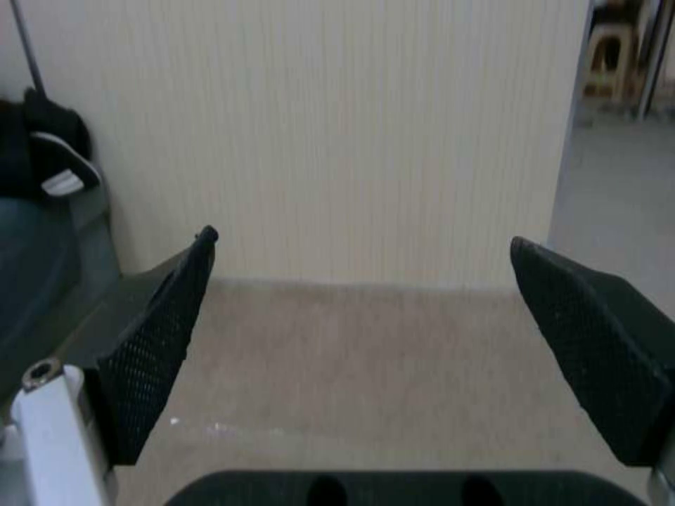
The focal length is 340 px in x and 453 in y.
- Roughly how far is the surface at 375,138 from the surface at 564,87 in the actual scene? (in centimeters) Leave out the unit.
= 41.3
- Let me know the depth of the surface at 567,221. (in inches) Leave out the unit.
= 47.8
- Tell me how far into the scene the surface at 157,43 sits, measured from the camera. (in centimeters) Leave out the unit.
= 79.8
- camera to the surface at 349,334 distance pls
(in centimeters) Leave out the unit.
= 81.1
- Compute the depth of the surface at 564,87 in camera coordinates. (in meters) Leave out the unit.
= 0.738
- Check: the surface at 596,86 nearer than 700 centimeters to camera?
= Yes
